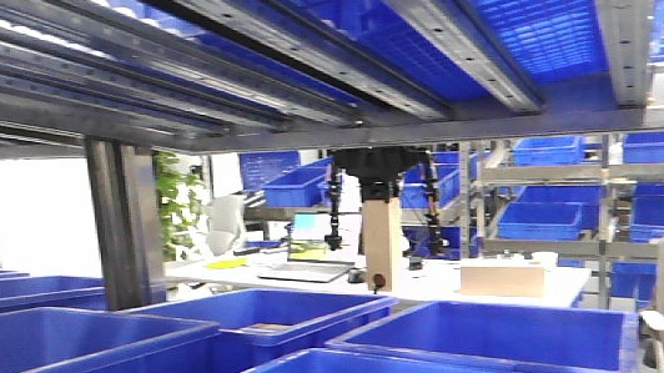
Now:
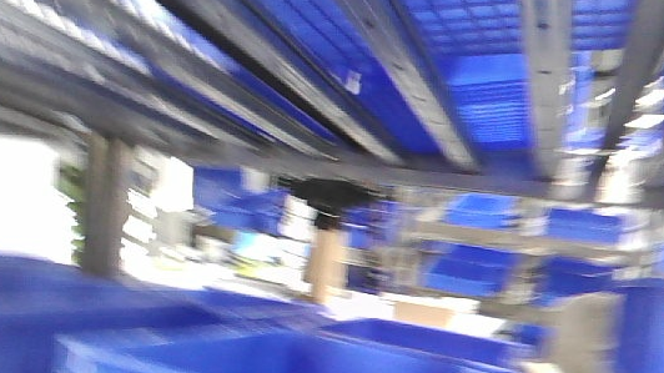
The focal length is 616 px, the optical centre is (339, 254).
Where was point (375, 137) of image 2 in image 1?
[400, 91]
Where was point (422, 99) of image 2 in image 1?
[438, 30]
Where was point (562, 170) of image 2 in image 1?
[653, 89]
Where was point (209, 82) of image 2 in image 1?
[176, 60]
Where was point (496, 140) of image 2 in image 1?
[555, 67]
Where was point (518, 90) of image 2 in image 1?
out of view
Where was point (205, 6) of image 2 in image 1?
out of view
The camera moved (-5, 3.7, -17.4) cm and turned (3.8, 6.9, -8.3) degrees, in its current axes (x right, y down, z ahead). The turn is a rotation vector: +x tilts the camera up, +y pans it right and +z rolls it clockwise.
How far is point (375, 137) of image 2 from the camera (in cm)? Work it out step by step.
Match in image 1: (400, 91)
Lens distortion: small
Without the rotation = (400, 91) rotated by (-3.8, -6.9, 8.3) degrees = (345, 140)
Shift in x = 345 − 375 = -30 px
Pixels from centre = 345 − 339 = 6 px
Depth = (focal length × move right − pixels from centre × move ahead) / shift = (616 × (-5) − 6 × (-17.4)) / (-30) = (-3080 − (-104.4)) / (-30) = -2975.6 / (-30) = 99.2 cm
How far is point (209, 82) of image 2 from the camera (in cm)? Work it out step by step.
Match in image 1: (176, 60)
Lens distortion: small
Without the rotation = (176, 60) rotated by (-3.8, -6.9, 8.3) degrees = (126, 71)
Shift in x = 126 − 209 = -83 px
Pixels from centre = 126 − 339 = -213 px
Depth = (focal length × move right − pixels from centre × move ahead) / shift = (616 × (-5) − (-213) × (-17.4)) / (-83) = (-3080 − 3706.2) / (-83) = -6786.2 / (-83) = 81.8 cm
